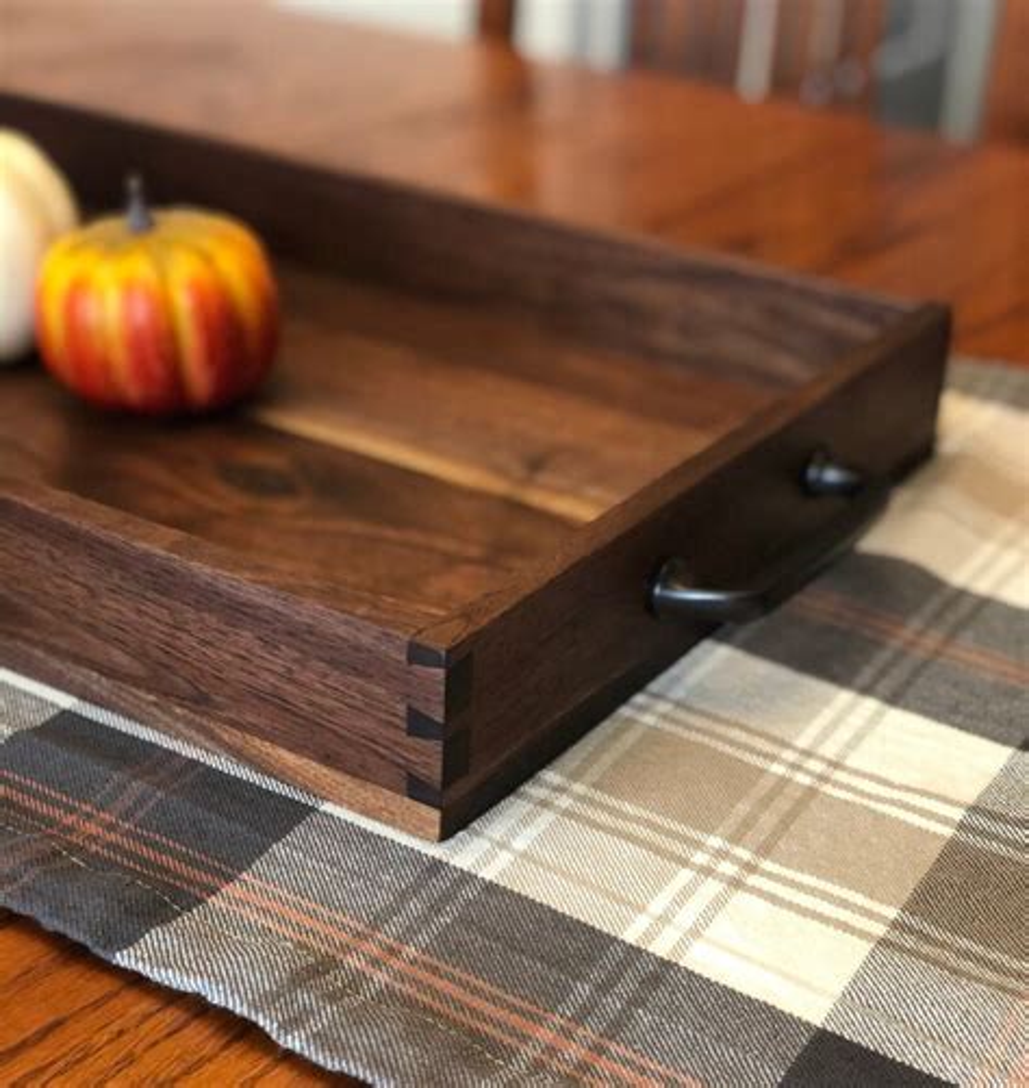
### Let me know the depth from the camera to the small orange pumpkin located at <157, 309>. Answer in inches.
about 35.4 in

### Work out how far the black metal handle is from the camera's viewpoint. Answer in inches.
about 31.0 in

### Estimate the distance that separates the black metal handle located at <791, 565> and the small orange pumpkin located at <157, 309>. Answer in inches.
about 9.1 in

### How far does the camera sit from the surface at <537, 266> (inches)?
about 39.4 in

